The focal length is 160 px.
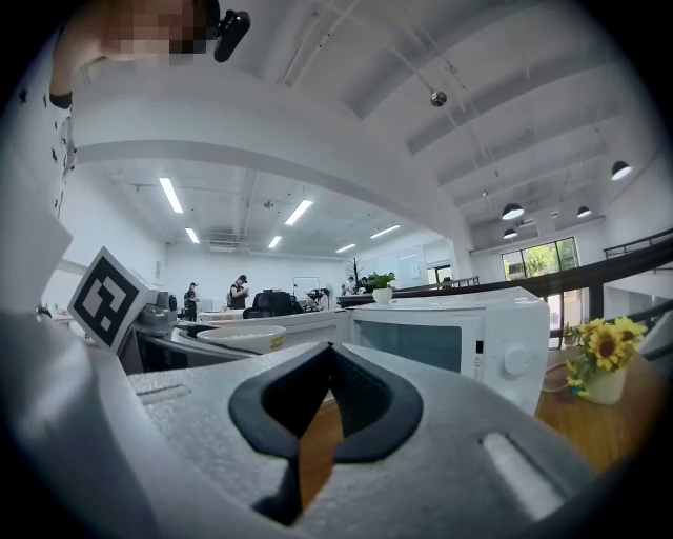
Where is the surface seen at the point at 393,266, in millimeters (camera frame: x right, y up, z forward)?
(1802, 36, 4758)

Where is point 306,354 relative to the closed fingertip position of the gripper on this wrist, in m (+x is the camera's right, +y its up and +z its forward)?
(-0.011, 0.001, -0.018)

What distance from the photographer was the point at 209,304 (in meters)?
2.638

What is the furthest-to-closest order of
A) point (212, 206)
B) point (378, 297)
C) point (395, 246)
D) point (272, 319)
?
1. point (395, 246)
2. point (212, 206)
3. point (378, 297)
4. point (272, 319)

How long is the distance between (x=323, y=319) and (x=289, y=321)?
0.294ft

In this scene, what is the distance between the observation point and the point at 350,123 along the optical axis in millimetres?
1755

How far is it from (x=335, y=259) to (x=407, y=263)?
2.264 meters

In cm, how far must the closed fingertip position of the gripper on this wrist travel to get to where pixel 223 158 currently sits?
157.7

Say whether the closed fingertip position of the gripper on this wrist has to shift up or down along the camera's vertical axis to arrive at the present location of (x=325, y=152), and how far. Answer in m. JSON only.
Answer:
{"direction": "up", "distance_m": 1.241}

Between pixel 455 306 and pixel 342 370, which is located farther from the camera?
pixel 455 306

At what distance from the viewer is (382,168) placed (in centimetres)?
193.2

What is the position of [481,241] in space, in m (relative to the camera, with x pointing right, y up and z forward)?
(4.742, 0.862, 4.087)

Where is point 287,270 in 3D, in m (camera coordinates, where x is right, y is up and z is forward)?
(-1.591, -0.066, 5.137)

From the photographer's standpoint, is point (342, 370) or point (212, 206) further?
point (212, 206)

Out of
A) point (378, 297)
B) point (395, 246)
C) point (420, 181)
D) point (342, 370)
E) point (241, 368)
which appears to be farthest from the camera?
point (395, 246)

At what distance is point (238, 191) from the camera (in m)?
2.923

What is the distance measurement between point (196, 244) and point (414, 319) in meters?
6.115

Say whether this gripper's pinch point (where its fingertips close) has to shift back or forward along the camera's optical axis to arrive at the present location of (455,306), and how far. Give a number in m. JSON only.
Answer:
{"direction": "forward", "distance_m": 0.132}

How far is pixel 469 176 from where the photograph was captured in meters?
2.762

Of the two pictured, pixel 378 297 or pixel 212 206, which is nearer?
pixel 378 297

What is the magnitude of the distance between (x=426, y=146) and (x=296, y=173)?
2637 mm

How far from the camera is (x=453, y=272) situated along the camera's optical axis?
143.12 inches

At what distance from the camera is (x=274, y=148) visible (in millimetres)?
1117

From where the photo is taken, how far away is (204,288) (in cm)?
409.7

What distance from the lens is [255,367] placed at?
67 mm

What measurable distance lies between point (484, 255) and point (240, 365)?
6201 millimetres

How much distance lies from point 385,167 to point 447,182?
2.288 meters
